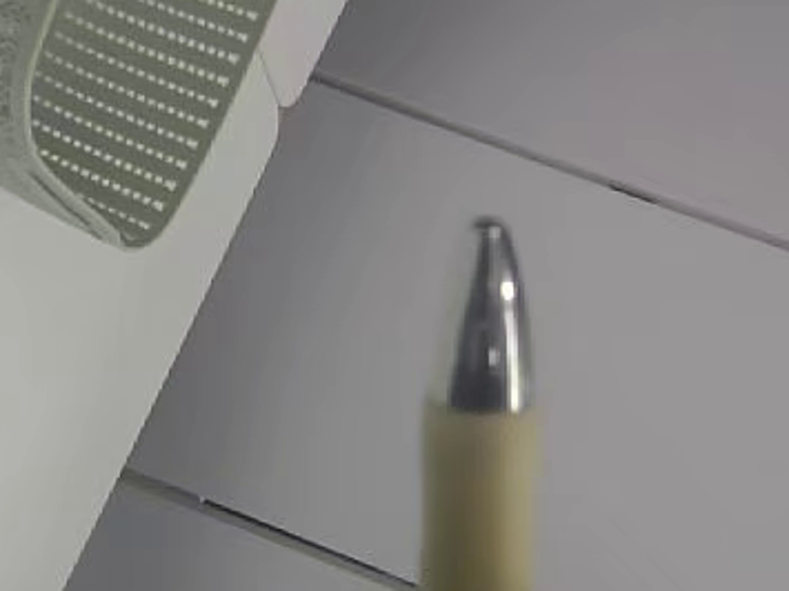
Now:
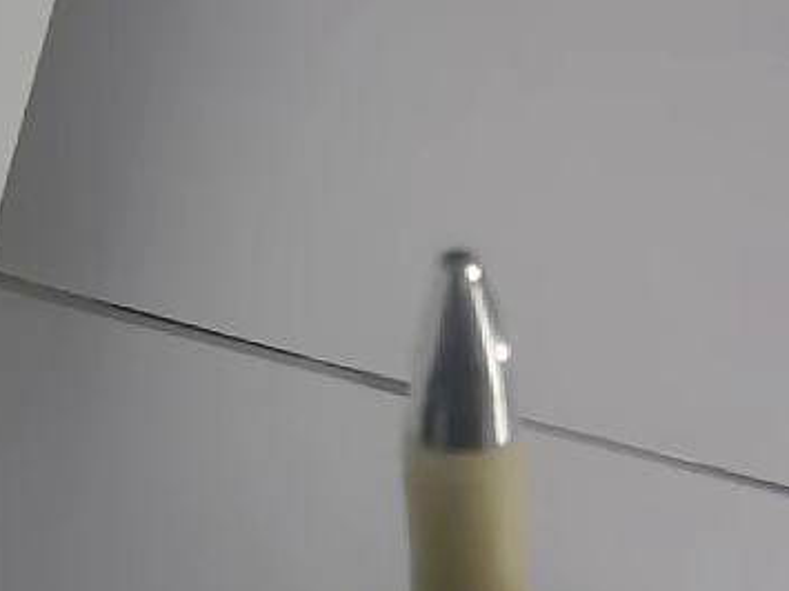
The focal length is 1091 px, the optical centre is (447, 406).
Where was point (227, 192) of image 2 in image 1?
[351, 414]
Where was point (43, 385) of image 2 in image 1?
[155, 577]
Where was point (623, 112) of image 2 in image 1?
[724, 377]
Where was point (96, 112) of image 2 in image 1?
[244, 334]
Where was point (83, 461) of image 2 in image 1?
out of view
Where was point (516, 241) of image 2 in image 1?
[616, 485]
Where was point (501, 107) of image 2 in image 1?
[610, 362]
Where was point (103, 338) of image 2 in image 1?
[217, 538]
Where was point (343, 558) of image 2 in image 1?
out of view
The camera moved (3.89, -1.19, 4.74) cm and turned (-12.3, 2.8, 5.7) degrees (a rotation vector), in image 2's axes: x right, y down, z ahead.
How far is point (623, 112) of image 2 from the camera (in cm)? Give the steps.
In image 1: (724, 377)
Lens distortion: small
Corrected for the turn = (724, 377) rotated by (12.3, -2.8, -5.7) degrees = (660, 114)
Parallax in x = 660 - 623 = 37 px
Pixels from centre = 660 - 447 = 213 px
Depth = (focal length * move right - pixels from centre * move ahead) / parallax = (1091 * 3.89 - 213 * 4.74) / 37 = (4243.99 - 1009.62) / 37 = 3234.37 / 37 = 87.4 cm
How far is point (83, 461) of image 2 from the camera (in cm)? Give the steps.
In image 1: out of view, so can't triangulate
Estimated depth ~ 92.8 cm
